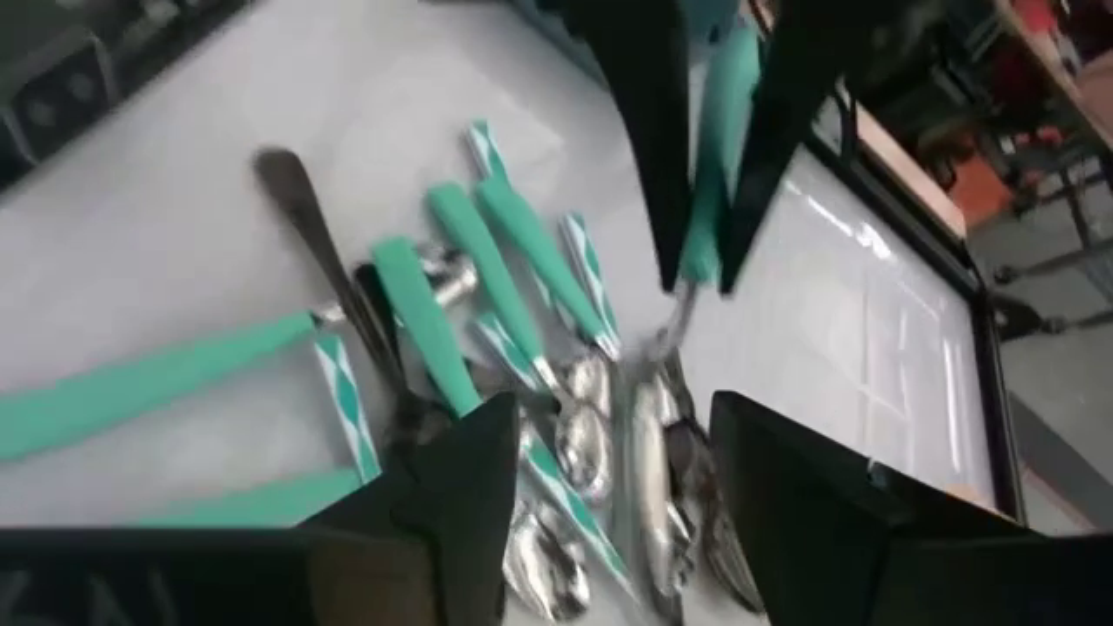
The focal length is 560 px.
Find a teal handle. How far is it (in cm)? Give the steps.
Pixel: (454, 209)
Edges: (438, 184), (542, 351)
Size in the image = √((542 - 438)² + (351 - 184)²) = 197 px
Actual size ≈ 10.6 cm
Depth = focal length × actual size / size in the image = 560 × 10.6 / 197 = 30.1 cm
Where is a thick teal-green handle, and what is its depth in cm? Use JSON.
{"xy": [53, 416], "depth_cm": 18.4}
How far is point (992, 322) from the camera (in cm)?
65.8
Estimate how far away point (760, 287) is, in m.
0.450
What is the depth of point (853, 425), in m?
0.454
